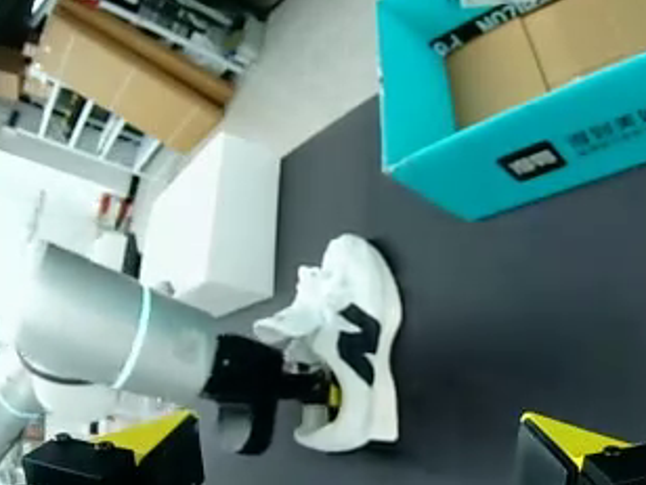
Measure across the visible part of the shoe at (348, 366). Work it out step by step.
Real size ≈ 23.5 cm
Edge pixels: (310, 268), (377, 440)
Size in pixels = √((377 - 310)² + (440 - 268)²) = 185 px
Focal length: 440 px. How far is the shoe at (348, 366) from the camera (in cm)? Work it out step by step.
Depth = focal length · real size / size in pixels = 440 · 23.5 / 185 = 55.9 cm
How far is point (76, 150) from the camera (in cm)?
425.0
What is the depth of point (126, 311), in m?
0.321
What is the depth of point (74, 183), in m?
4.352
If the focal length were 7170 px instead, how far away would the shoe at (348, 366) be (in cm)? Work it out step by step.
Depth = focal length · real size / size in pixels = 7170 · 23.5 / 185 = 910.8 cm
